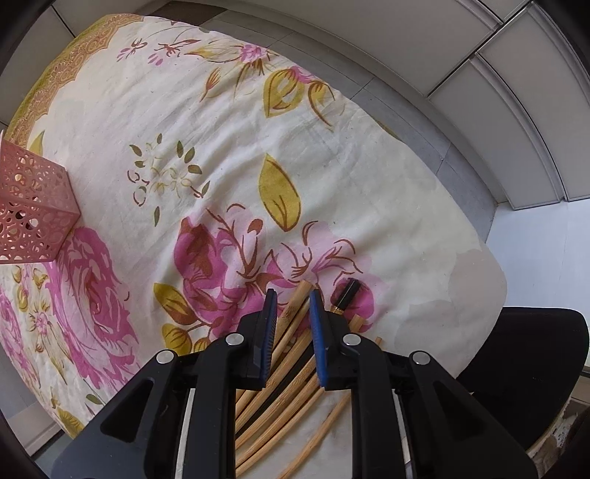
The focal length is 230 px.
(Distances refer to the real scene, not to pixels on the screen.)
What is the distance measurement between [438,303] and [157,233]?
217 millimetres

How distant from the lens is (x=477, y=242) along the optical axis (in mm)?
156

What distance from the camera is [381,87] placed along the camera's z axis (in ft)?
1.657

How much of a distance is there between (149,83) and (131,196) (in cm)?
11.5

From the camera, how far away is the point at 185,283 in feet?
0.453

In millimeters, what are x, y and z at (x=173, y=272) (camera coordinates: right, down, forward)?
(-82, 21, 137)

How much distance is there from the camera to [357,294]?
0.147 metres

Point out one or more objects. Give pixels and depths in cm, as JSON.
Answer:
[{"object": "floral-clothed desk", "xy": [221, 122], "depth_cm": 14.3}]

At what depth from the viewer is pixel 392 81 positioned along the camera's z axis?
0.468 m

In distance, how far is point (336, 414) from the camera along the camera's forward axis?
5.45 inches

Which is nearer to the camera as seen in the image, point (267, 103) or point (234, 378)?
point (234, 378)

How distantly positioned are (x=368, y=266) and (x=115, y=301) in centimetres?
19.3

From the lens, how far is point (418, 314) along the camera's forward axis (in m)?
0.149

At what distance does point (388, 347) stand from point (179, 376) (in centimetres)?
14.3

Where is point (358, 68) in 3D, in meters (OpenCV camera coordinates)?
(0.184, -0.502, 0.502)

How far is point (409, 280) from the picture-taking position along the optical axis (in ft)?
0.490

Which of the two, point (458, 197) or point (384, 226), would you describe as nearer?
point (384, 226)

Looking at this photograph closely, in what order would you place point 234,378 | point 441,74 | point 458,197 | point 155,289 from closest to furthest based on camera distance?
point 234,378 → point 155,289 → point 441,74 → point 458,197
